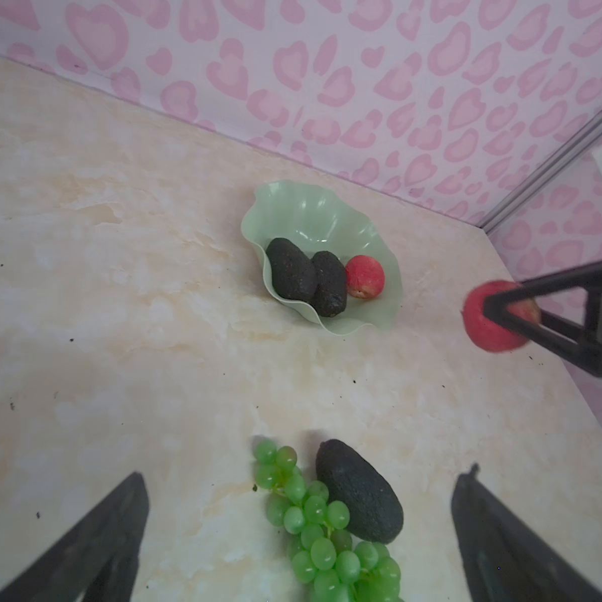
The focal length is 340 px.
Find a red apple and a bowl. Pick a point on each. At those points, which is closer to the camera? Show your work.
Red apple: pixel (364, 270), depth ≈ 43.1 cm
Bowl: pixel (301, 211), depth ≈ 47.9 cm
Compare the depths: 43.1 < 47.9
Closer to the camera: red apple
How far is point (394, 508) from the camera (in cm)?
29.1
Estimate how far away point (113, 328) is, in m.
0.311
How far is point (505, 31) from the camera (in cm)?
54.5
